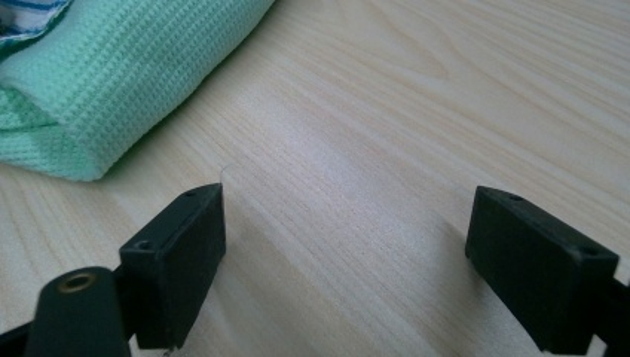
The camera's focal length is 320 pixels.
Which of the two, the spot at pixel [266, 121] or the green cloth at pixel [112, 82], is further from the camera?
the spot at pixel [266, 121]
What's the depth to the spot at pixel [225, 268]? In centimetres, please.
about 10.1 cm
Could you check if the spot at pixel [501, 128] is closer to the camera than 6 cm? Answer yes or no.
no
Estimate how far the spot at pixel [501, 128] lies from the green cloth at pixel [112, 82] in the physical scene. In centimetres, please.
about 14.3 cm
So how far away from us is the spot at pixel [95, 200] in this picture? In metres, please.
about 0.112 m
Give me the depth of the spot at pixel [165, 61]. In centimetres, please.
about 11.7 cm
